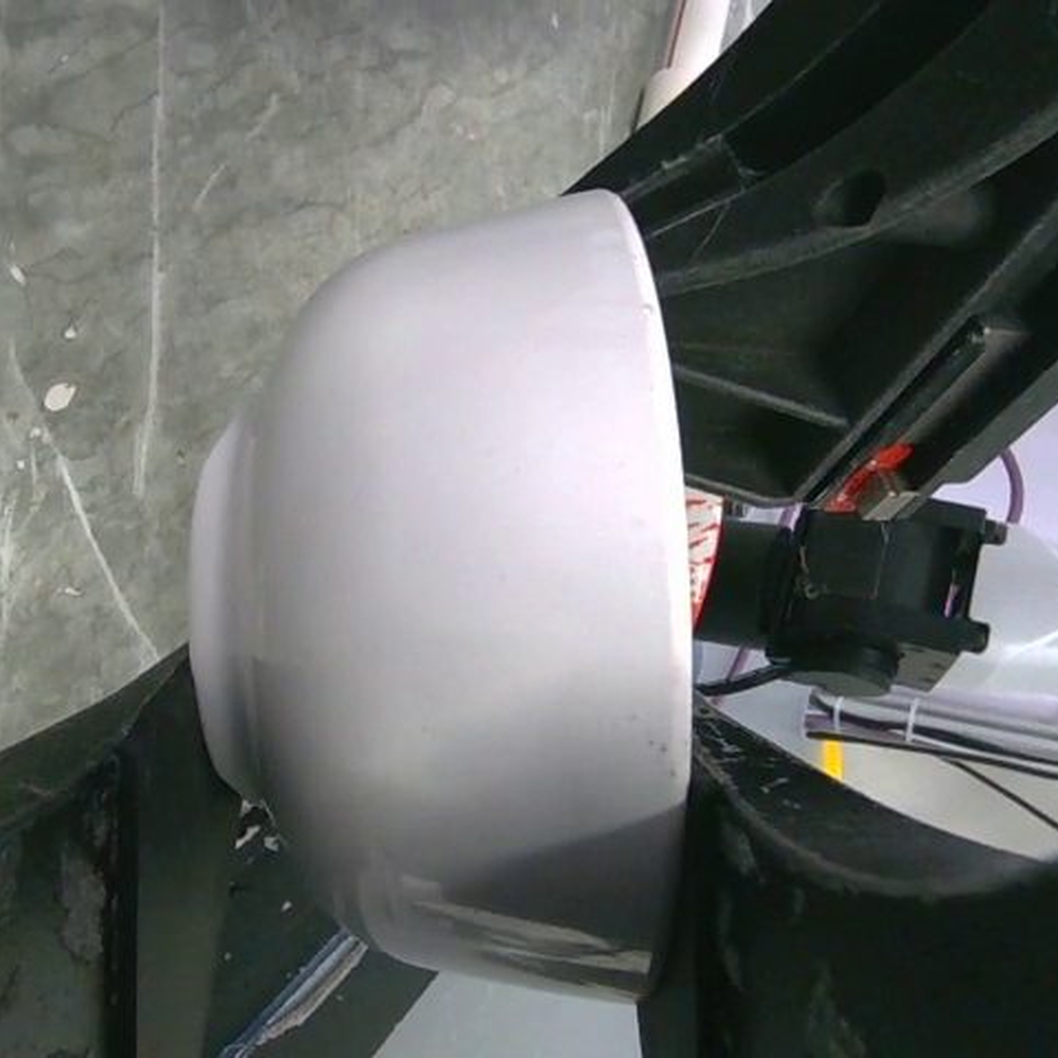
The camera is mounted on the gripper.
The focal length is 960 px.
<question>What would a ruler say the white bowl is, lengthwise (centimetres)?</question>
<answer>8.1</answer>
